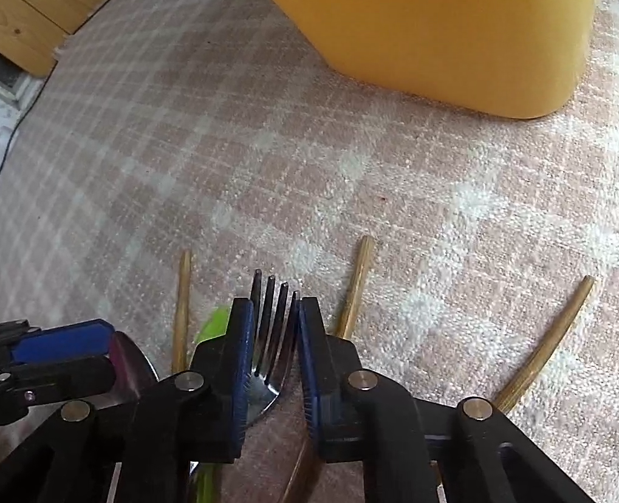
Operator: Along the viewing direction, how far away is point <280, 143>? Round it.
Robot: 16 centimeters
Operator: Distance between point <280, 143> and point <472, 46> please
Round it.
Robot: 9 centimeters
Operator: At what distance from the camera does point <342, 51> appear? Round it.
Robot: 13 centimeters
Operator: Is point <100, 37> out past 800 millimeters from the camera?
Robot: No
